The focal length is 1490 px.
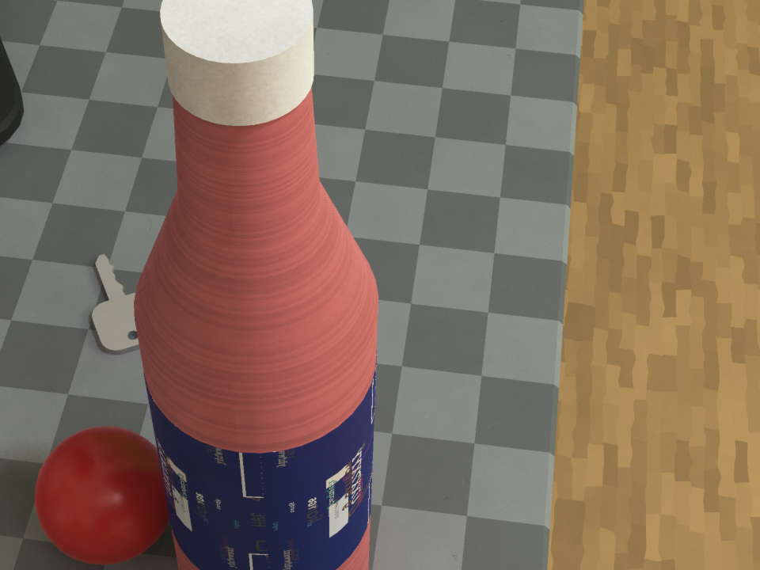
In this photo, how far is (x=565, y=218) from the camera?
56.7 centimetres

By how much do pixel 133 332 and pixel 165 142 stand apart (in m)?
0.094

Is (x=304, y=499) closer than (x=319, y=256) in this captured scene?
No

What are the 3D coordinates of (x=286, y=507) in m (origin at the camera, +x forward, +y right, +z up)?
(0.388, -0.024, -0.058)

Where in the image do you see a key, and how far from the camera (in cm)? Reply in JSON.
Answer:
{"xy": [114, 313], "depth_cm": 53.0}

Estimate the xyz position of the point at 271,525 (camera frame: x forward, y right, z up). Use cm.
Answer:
(39.4, -2.9, -6.4)

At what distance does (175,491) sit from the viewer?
1.319 feet

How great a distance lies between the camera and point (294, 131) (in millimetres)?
306

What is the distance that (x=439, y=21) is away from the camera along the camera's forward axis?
0.634 metres

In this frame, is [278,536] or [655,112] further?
[655,112]

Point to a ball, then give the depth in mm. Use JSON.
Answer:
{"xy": [102, 495], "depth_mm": 443}

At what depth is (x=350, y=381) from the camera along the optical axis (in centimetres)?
36.1

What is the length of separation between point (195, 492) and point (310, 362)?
0.217 feet

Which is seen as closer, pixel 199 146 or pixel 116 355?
pixel 199 146

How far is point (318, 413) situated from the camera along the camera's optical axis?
1.180 feet

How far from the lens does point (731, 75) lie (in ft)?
4.927

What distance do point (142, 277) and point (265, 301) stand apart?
43 mm

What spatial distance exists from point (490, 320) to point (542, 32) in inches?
6.15

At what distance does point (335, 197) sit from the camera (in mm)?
571
